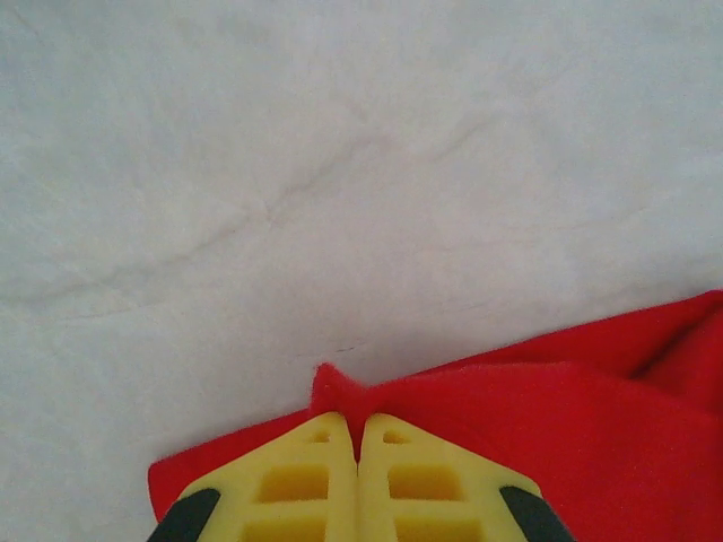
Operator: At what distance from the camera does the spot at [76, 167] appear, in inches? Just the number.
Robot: 7.6
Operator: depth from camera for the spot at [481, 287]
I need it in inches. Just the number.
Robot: 8.8
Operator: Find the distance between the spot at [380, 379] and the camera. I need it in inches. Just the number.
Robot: 8.3
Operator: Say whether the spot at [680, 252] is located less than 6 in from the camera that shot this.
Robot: nope
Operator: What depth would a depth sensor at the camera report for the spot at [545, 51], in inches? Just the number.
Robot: 9.3
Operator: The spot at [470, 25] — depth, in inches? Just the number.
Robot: 9.0
